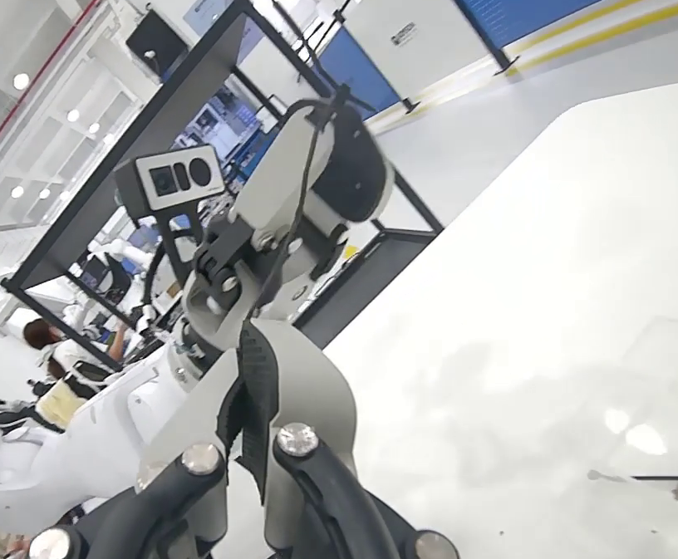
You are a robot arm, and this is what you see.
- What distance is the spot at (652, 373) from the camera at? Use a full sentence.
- Measured from the camera, the spot at (652, 373) is 270 mm away.
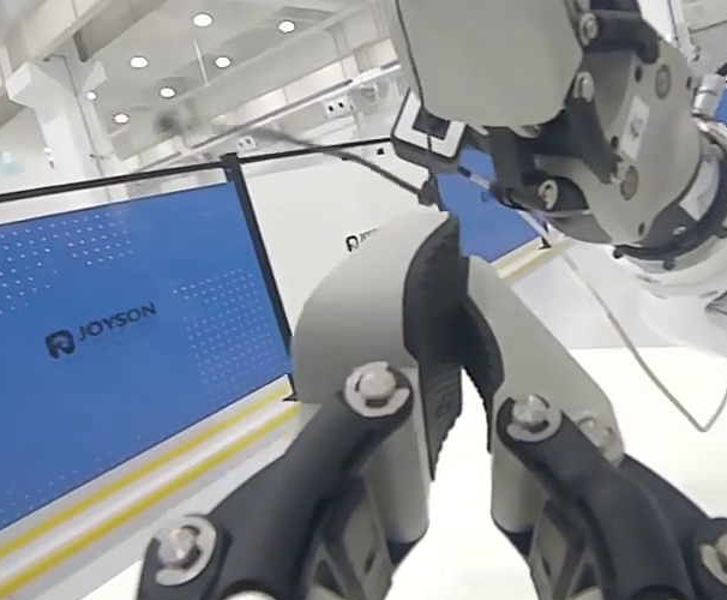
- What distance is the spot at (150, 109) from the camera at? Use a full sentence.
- Measured from the camera, the spot at (150, 109) is 6351 mm away.
